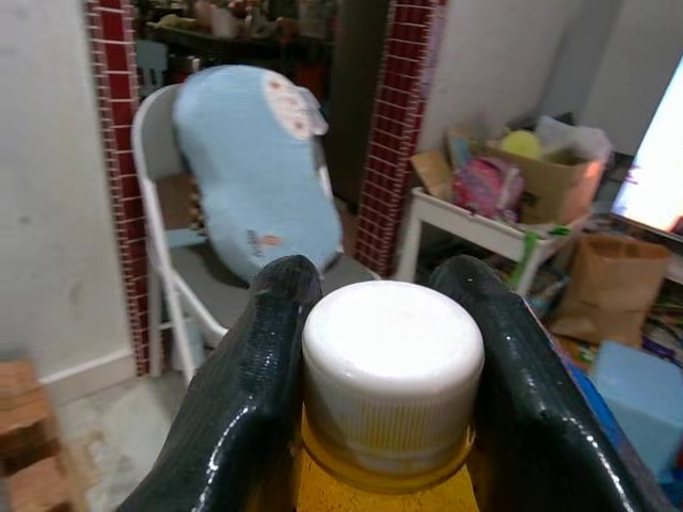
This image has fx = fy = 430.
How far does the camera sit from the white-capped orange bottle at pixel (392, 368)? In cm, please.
6.0 centimeters
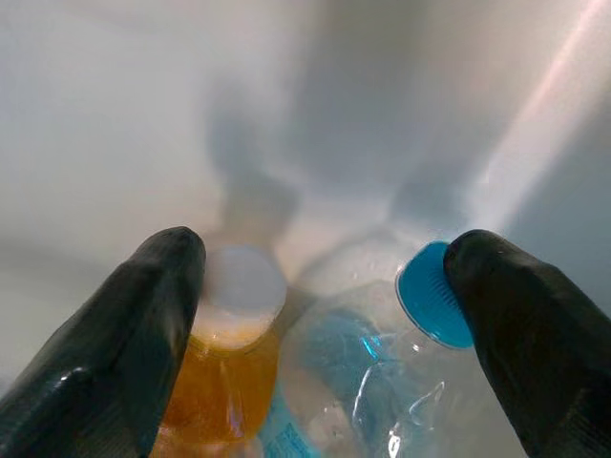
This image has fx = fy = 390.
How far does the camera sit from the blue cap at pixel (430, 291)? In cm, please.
10.0 centimeters
